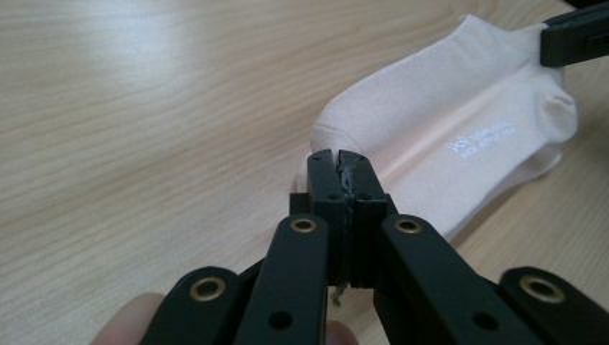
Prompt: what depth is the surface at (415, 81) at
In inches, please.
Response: It's about 5 in away.

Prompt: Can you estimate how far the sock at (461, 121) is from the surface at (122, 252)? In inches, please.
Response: Straight line: 6 in.

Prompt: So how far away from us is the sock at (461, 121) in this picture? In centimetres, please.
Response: The sock at (461, 121) sits about 15 cm away.

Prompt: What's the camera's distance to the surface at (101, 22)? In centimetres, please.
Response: Maybe 20 cm.

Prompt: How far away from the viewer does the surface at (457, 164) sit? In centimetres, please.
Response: 13 cm, roughly.

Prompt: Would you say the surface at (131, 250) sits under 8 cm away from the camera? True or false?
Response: false

